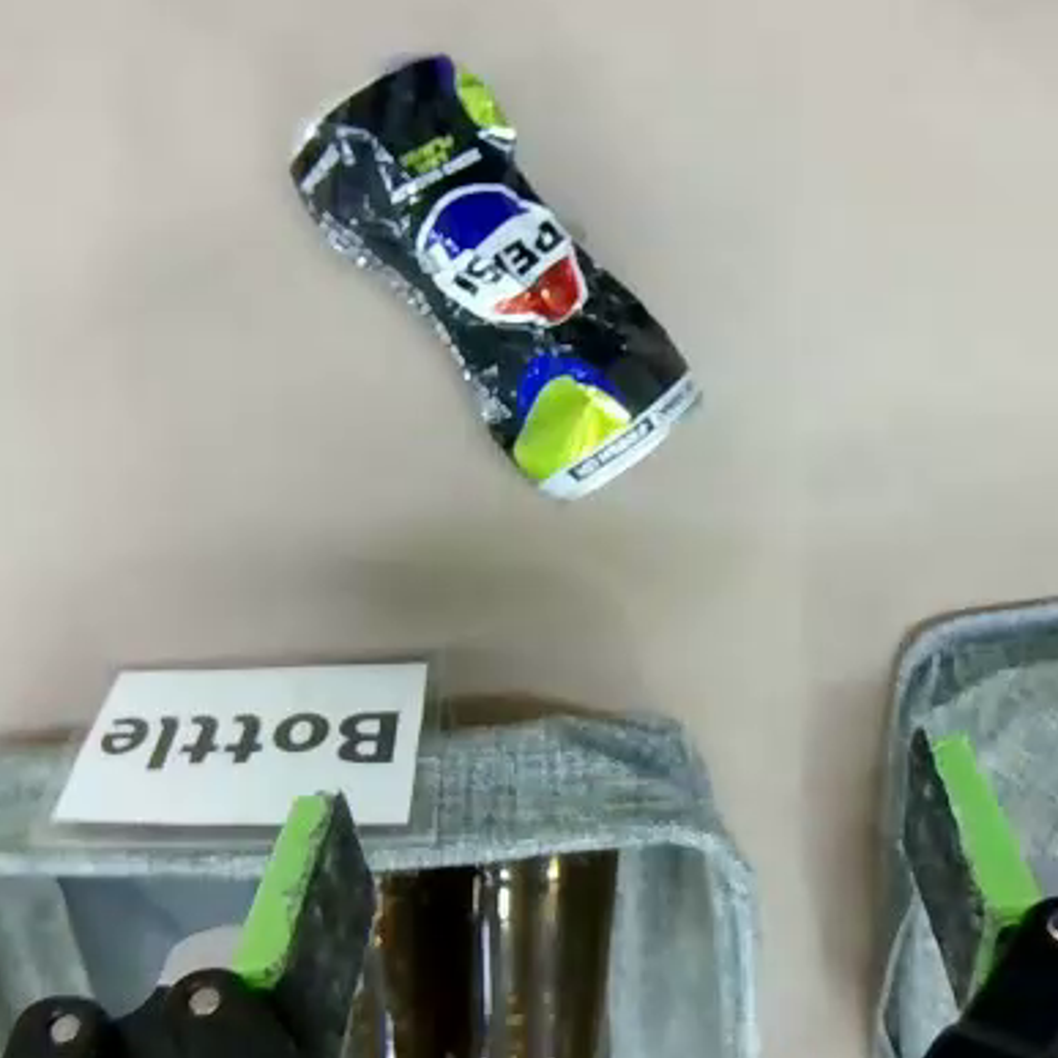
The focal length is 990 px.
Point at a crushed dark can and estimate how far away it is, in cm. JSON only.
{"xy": [408, 181], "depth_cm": 25.1}
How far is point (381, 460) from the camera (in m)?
0.31
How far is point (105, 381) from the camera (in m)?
0.30
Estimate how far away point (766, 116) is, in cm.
30.4
